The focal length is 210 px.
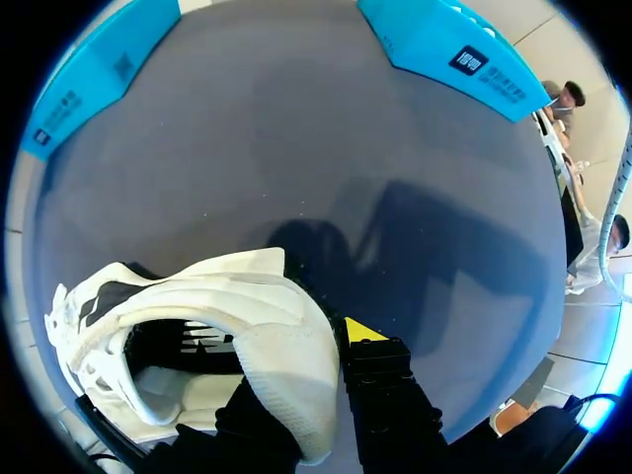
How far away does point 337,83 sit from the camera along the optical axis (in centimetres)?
18.8

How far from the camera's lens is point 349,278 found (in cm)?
17.5

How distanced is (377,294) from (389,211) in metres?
0.077

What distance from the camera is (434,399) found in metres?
0.189

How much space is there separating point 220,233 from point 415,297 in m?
0.188

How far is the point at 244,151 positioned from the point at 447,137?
0.798 feet

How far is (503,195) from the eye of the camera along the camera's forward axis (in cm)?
23.5

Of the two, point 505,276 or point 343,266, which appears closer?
point 343,266

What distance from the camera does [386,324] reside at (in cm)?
18.0

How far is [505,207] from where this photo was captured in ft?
0.768

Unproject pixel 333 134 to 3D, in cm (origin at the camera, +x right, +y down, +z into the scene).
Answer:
(0.3, -10.4, 18.1)

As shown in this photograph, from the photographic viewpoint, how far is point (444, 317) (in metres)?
0.195

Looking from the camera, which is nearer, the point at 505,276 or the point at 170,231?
the point at 170,231

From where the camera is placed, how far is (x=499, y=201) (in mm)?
231

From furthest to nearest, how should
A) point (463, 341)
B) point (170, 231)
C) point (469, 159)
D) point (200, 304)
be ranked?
1. point (469, 159)
2. point (463, 341)
3. point (170, 231)
4. point (200, 304)

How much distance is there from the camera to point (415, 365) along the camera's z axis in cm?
18.4

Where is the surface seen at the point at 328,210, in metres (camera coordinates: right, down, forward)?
(-0.001, -0.027, 0.175)

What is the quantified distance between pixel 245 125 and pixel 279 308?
17.2 cm

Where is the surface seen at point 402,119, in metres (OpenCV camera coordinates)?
(0.084, -0.143, 0.201)

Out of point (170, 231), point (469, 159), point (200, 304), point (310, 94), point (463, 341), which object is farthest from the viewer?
point (469, 159)

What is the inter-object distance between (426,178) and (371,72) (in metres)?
0.160

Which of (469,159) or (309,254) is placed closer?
(309,254)

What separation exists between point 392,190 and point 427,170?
0.184 ft
